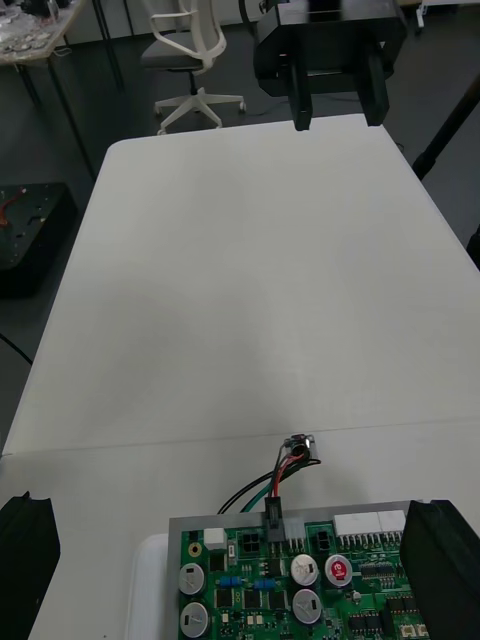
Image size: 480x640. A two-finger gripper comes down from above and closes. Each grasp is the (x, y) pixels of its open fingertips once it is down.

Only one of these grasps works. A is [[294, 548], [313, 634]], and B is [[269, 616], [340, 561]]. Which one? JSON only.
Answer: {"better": "A", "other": "blocked"}

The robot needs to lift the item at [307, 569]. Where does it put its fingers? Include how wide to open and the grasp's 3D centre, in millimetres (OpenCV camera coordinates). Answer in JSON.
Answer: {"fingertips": [[295, 544], [315, 639]], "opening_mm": 53, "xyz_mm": [46, 177, 257]}

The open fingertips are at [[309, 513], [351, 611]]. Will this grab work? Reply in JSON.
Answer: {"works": true}

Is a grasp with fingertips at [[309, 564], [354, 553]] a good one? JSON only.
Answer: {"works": false, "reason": "blocked"}

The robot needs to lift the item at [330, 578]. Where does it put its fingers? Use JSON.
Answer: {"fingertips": [[308, 504], [357, 622]]}

